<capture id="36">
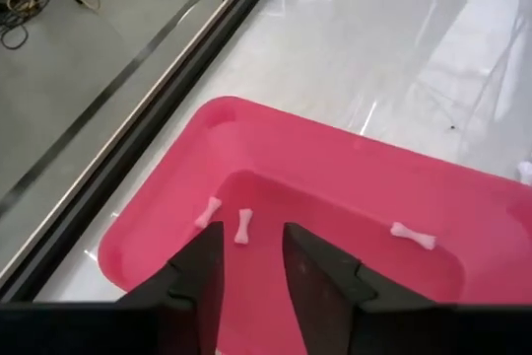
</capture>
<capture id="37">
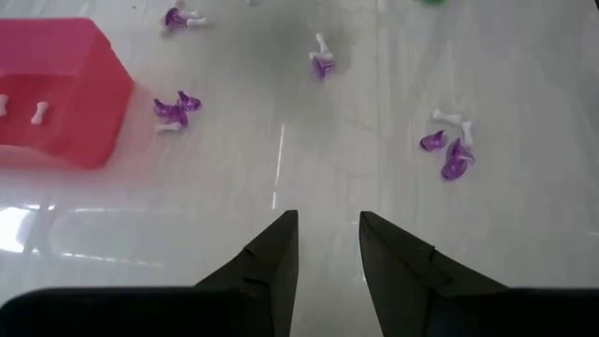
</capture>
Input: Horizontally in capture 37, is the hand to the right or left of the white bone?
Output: Right
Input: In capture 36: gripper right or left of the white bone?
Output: Left
